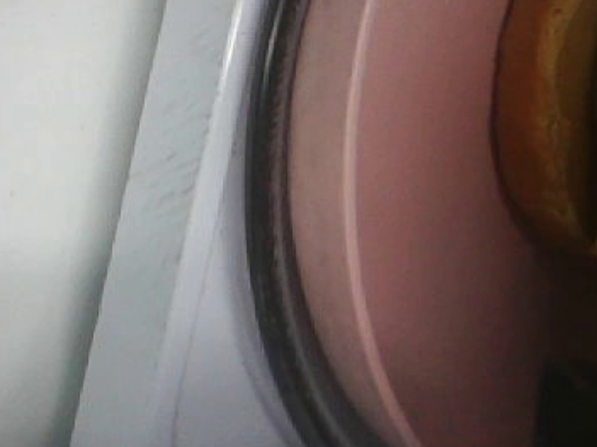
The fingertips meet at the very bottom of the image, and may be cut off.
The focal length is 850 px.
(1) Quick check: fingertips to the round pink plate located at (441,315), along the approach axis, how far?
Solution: about 11.1 cm
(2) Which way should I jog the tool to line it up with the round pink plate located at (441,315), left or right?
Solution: right
